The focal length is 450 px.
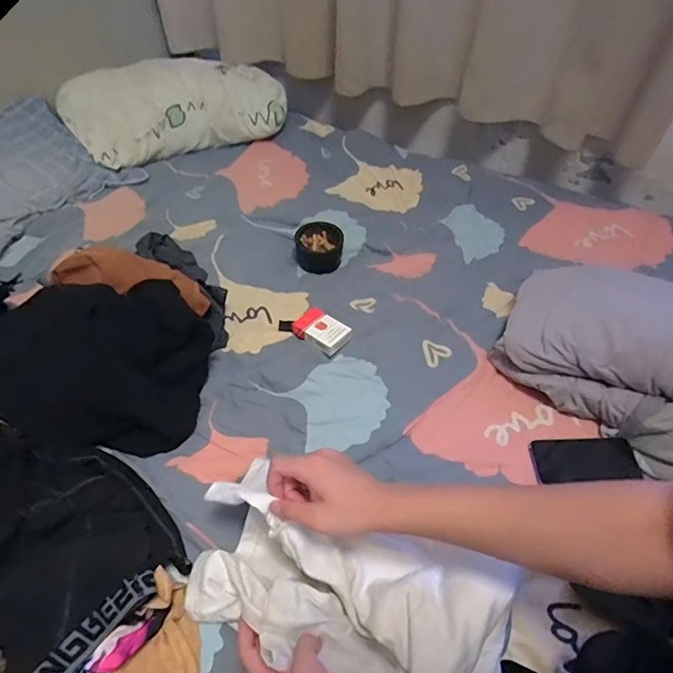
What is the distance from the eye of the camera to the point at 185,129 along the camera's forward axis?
1179mm

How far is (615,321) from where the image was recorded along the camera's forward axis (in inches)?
26.70

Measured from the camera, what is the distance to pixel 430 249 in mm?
958

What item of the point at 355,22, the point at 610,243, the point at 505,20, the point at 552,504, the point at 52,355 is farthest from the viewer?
the point at 355,22

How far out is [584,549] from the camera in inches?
14.65

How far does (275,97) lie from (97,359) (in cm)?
91.2

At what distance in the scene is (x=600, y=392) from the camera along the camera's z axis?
68.0cm

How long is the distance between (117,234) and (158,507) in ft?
2.162

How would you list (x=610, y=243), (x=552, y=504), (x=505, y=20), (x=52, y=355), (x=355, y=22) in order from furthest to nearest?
(x=355, y=22), (x=610, y=243), (x=505, y=20), (x=52, y=355), (x=552, y=504)

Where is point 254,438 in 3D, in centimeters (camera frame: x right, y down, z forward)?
(-12.4, 15.4, 67.8)

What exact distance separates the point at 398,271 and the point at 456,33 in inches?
21.12

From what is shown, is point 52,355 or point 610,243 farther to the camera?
point 610,243

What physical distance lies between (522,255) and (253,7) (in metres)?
1.033

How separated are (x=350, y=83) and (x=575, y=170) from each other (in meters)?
0.650

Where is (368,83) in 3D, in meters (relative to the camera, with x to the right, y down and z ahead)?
(0.086, -0.690, 1.228)

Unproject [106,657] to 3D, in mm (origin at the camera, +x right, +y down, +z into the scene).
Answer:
(-240, 335, 467)

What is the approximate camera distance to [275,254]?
3.142ft

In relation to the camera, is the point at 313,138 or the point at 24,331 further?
the point at 313,138

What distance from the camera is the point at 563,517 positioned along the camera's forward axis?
1.256 ft

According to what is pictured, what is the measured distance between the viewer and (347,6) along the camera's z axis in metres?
1.110

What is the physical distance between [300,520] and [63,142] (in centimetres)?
112.3

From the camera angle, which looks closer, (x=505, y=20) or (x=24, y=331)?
(x=24, y=331)

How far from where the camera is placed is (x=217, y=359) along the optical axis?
764mm
